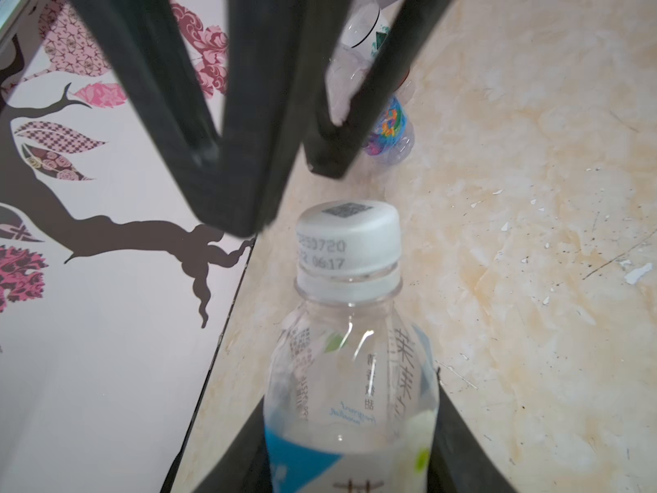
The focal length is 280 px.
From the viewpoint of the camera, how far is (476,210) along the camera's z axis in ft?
1.00

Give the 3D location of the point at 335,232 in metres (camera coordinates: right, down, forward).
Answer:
(0.002, -0.004, 0.071)

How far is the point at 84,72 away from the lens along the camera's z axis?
0.45 meters

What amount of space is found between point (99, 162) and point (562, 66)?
2.170 feet

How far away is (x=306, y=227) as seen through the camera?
75 millimetres

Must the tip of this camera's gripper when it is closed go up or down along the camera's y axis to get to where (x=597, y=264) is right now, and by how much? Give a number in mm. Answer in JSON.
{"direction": "up", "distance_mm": 32}

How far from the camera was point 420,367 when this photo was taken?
75mm

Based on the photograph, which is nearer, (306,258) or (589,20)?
(306,258)

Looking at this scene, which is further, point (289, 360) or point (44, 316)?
point (44, 316)

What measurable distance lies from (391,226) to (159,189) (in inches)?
22.12

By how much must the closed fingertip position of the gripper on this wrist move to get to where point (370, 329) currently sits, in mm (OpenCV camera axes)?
(3, -26, -22)

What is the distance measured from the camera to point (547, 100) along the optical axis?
28.7 centimetres

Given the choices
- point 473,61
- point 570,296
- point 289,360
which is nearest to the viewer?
point 289,360

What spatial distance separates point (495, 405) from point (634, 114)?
28.5 centimetres

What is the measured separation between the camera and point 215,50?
573 millimetres

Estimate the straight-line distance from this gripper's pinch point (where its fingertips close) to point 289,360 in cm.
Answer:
3.3

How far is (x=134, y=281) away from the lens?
20.09 inches

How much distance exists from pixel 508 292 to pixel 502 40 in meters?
0.33

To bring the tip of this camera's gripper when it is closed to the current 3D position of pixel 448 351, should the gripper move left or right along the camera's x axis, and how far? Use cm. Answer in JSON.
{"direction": "right", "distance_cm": 11.7}

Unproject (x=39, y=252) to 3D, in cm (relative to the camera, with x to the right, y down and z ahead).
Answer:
(-41.4, 0.7, 43.4)

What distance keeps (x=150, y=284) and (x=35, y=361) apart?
16.2 cm

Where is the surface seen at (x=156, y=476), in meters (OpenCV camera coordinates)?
(-0.308, 0.389, 0.543)

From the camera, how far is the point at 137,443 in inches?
20.62

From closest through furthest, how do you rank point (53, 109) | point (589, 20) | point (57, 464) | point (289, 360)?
point (289, 360), point (589, 20), point (53, 109), point (57, 464)

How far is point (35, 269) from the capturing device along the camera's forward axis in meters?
0.43

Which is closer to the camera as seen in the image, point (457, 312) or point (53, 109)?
point (457, 312)

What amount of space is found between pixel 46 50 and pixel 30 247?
0.26 m
